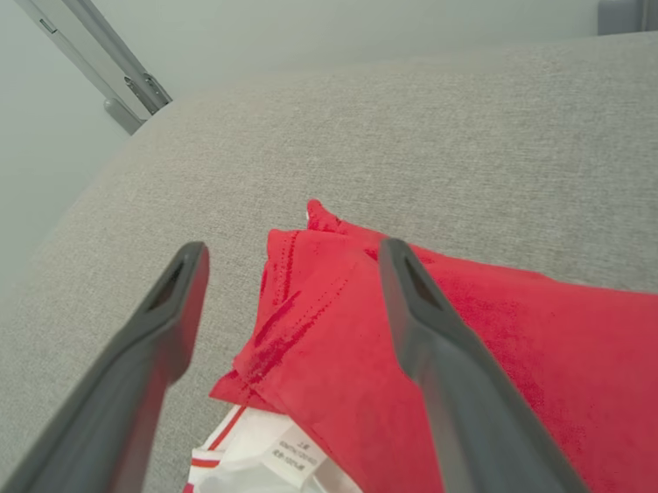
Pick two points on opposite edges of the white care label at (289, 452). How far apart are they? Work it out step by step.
Actual size ≈ 2.1 cm
Edge pixels: (276, 441), (312, 472)
Apparent size = √((312 − 276)² + (472 − 441)²) = 48 px
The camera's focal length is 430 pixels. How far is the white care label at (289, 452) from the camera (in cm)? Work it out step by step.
Distance from the camera = focal length × actual size / apparent size = 430 × 2.1 / 48 = 18.8 cm
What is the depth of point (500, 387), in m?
0.07
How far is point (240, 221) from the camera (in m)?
0.32
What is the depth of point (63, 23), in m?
1.01
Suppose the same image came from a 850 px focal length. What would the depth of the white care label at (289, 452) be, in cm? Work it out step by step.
Distance from the camera = focal length × actual size / apparent size = 850 × 2.1 / 48 = 37.2 cm
